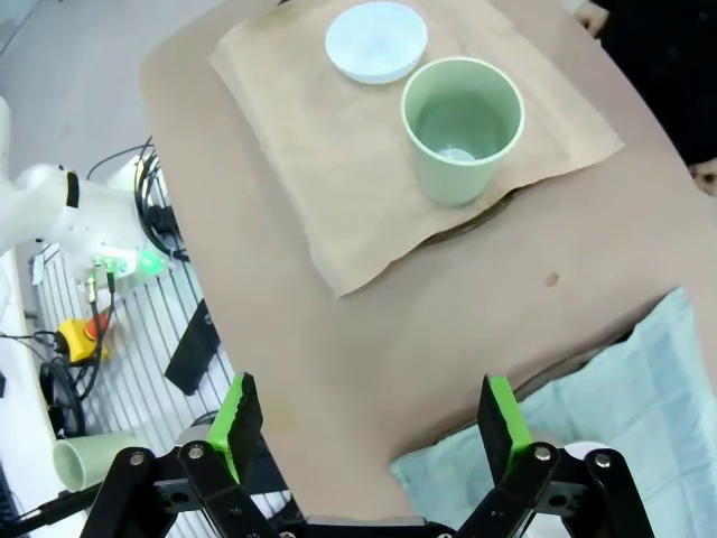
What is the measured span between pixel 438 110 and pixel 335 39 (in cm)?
18.0

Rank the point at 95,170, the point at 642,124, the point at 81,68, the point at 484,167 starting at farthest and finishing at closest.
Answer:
the point at 81,68, the point at 95,170, the point at 642,124, the point at 484,167

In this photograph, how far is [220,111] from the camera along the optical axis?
19.10 inches

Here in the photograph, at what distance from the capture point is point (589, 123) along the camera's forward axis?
1.301 feet

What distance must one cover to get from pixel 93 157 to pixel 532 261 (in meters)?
2.010

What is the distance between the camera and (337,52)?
1.358 ft

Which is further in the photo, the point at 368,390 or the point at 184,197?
the point at 184,197

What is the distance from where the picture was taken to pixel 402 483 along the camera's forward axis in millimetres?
388

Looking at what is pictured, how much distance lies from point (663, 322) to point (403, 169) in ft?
1.052

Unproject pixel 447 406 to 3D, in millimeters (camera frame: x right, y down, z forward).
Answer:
(86, 129, 394)

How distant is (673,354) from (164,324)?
716mm

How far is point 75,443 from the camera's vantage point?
477mm

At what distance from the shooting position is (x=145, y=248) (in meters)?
0.627

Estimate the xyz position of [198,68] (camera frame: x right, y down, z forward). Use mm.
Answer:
(-240, -307, 505)

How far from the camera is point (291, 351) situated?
43.0 centimetres

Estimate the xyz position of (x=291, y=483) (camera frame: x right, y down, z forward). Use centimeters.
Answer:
(-8.0, 22.9, 41.3)

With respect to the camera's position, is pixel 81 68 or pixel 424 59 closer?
pixel 424 59

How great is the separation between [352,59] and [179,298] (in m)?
0.451

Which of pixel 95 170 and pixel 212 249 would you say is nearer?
pixel 212 249

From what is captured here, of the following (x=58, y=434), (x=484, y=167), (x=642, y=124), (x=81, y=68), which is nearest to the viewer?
(x=484, y=167)

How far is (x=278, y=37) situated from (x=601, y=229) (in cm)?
47.1

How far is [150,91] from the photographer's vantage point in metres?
0.518

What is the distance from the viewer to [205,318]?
1.957 feet
